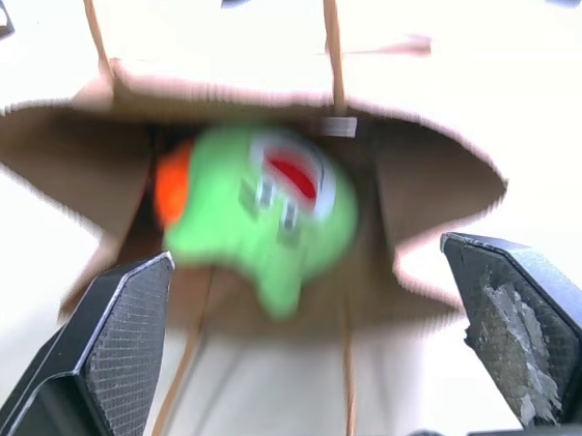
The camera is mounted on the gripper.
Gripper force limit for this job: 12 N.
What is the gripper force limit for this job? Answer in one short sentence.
The gripper force limit is 12 N.
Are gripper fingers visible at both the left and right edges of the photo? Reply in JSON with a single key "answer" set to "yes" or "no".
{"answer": "yes"}
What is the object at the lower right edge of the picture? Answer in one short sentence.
It is a dark gripper finger with a worn, textured pad.
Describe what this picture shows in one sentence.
A blurry green toy with a red and white patch and an orange part sits in an open brown bag with thin handles, on a white surface, with dark gripper fingers on either side.
Which of the green toy seen at (256,210) and the point at (474,288) is the camera farther from?
the green toy seen at (256,210)
